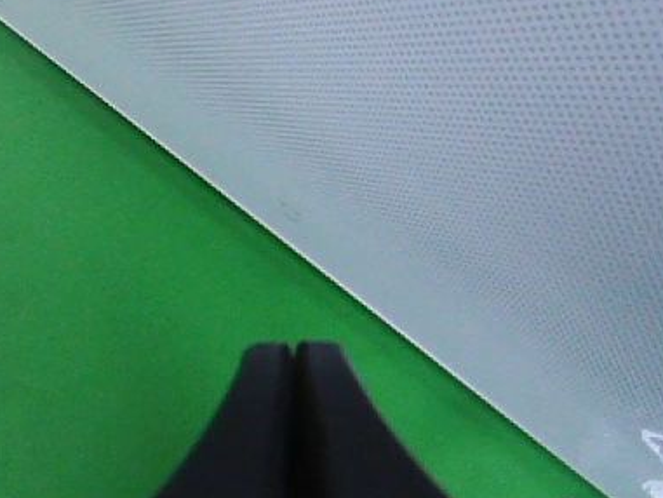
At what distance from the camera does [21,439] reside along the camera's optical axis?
0.929 feet

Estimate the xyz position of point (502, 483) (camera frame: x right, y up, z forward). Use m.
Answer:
(0.057, -0.078, 0.298)

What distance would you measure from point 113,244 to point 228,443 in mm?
233

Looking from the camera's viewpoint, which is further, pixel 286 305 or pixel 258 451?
pixel 286 305

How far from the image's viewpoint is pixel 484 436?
0.303m

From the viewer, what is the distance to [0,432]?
283 millimetres

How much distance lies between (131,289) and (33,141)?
0.072m

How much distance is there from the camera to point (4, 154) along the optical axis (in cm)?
32.1

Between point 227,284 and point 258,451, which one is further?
point 227,284

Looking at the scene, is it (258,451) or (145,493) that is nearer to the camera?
(258,451)

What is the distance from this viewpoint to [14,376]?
0.953 ft

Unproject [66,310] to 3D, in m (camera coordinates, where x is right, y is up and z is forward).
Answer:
(-0.093, -0.022, 0.301)

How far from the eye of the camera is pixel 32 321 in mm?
298

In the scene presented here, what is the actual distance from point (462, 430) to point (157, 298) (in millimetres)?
115

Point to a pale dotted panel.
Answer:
[472, 101]

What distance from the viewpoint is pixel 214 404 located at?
0.968ft

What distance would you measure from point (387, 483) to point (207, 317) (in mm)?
227

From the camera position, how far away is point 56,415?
288 millimetres
